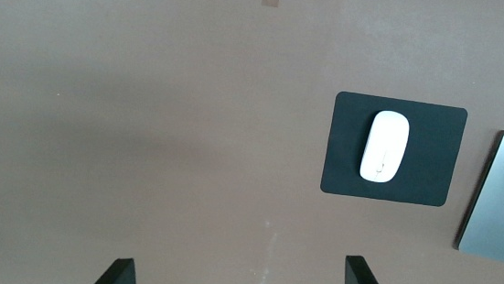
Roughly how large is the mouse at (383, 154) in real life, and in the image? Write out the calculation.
True size ≈ 11.0 cm
Endpoints: (375, 181), (396, 112)
Apparent size = √((396 − 375)² + (181 − 112)²) = 72 px
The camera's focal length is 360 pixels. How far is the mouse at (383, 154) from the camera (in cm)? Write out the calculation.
Depth = focal length × true size / apparent size = 360 × 11.0 / 72 = 55.0 cm
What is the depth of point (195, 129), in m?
0.542
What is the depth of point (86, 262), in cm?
58.7
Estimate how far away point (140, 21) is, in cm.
50.8
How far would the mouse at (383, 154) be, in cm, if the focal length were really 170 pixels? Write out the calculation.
Depth = focal length × true size / apparent size = 170 × 11.0 / 72 = 26.0 cm
